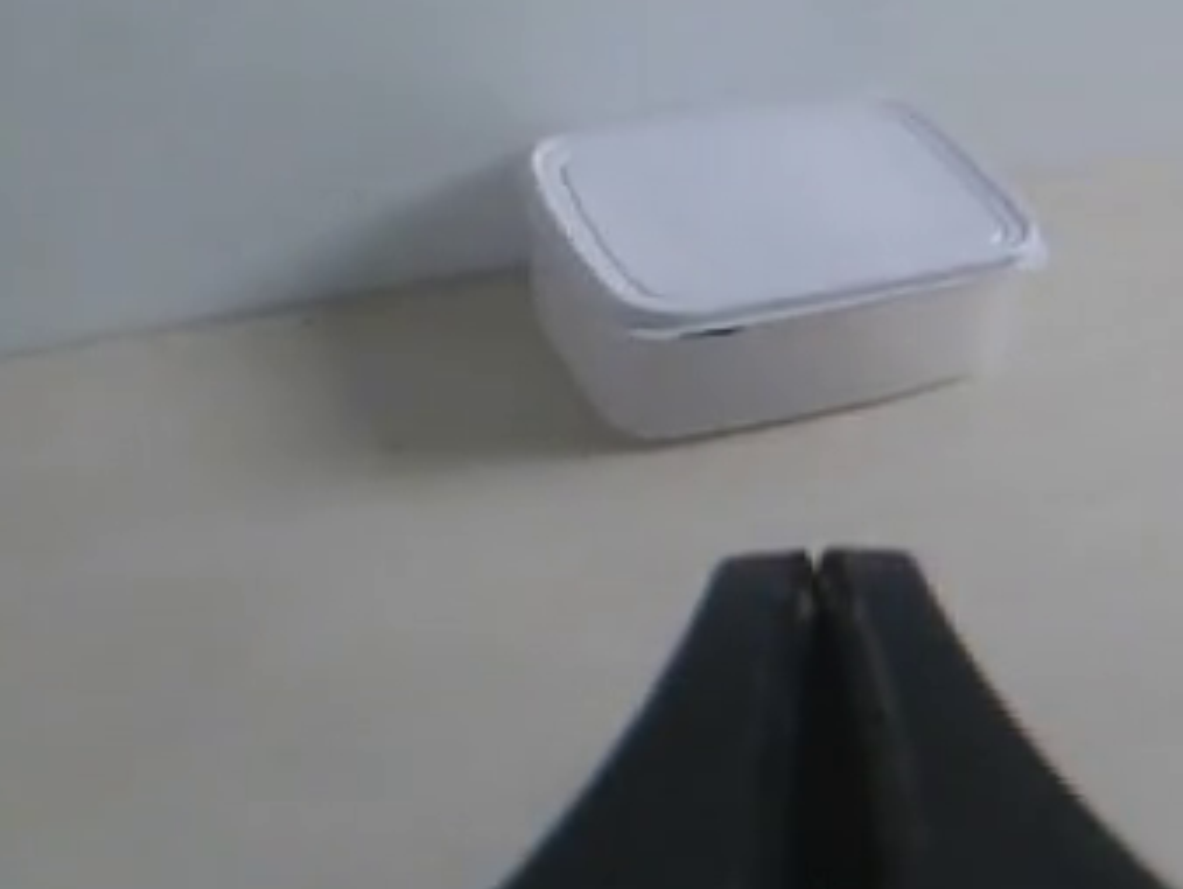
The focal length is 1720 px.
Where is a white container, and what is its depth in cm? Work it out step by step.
Position in the image: (771, 257)
Edge pixels: (538, 303), (1027, 213)
Apparent size = √((1027 - 538)² + (303 - 213)²) = 497 px
Actual size ≈ 19.6 cm
Distance from the camera = focal length × actual size / apparent size = 1720 × 19.6 / 497 = 67.8 cm
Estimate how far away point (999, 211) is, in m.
0.687
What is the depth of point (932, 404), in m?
0.685
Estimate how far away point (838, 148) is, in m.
0.712
